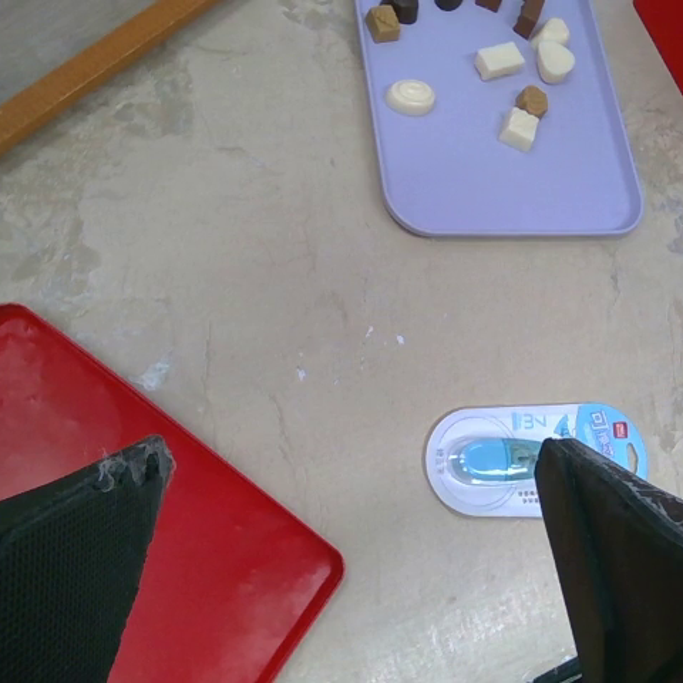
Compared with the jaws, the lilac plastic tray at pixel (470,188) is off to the right.
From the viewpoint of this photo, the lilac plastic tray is forty-six centimetres away.
